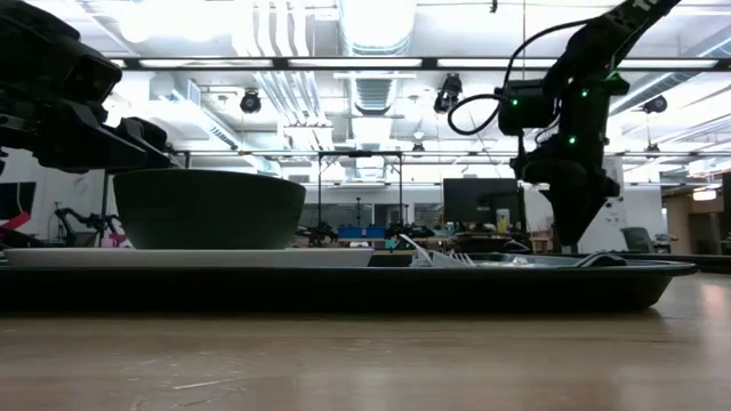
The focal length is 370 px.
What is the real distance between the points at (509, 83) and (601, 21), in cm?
12.5
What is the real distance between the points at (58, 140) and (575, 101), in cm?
55.6
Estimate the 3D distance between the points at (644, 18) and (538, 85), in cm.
13.2
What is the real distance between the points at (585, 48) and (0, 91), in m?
0.589
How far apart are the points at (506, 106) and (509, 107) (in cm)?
0.5
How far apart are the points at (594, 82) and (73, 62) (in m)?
0.565
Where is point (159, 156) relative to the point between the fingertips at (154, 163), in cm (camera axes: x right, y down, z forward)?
-0.2, -0.8, 1.0
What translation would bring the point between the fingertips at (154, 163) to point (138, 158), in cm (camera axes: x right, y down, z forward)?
-0.6, -0.3, -1.4
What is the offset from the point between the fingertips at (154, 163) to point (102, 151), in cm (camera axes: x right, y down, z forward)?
-3.6, -0.9, -1.7
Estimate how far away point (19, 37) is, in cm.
35.2
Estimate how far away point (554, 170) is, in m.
0.426
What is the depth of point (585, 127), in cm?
46.7
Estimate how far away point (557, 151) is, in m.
0.493
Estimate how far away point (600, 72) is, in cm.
48.2
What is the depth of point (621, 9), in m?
0.464
